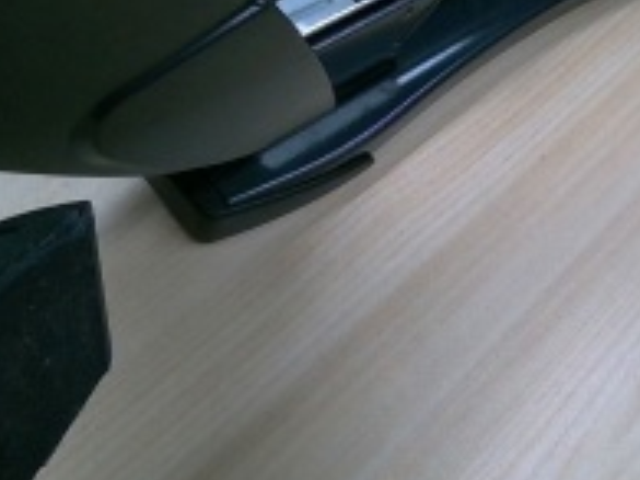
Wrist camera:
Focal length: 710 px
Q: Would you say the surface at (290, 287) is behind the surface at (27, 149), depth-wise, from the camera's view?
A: Yep
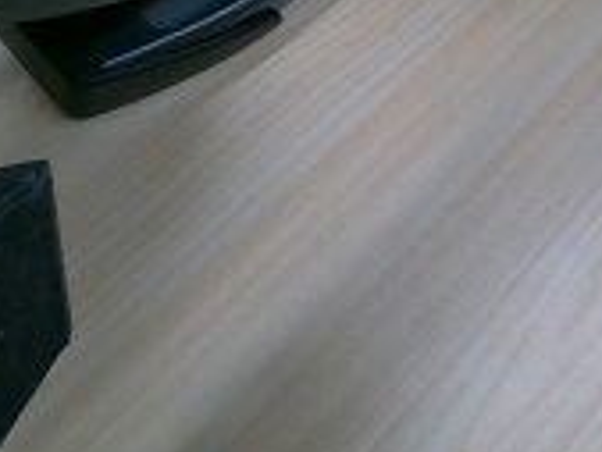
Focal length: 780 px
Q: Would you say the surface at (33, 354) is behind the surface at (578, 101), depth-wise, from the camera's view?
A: Nope
